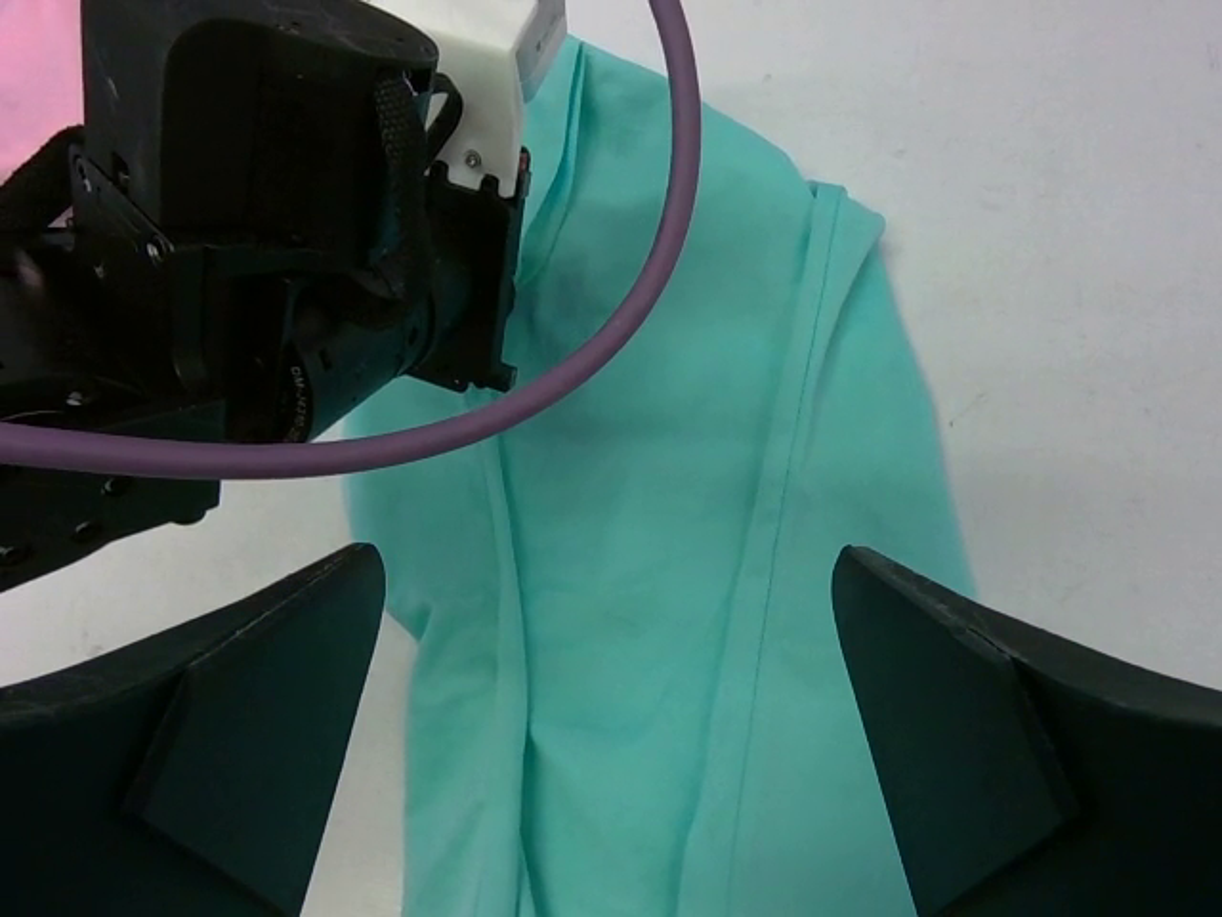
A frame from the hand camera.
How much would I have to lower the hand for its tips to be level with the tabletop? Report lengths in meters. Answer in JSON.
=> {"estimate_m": 0.191}
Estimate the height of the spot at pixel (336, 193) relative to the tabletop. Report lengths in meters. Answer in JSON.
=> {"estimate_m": 0.205}
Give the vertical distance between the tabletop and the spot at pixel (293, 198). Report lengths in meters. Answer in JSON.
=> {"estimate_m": 0.208}
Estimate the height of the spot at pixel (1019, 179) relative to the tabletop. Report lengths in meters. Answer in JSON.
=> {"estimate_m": 0.000}
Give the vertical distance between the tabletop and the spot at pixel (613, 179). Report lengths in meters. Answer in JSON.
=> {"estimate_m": 0.023}
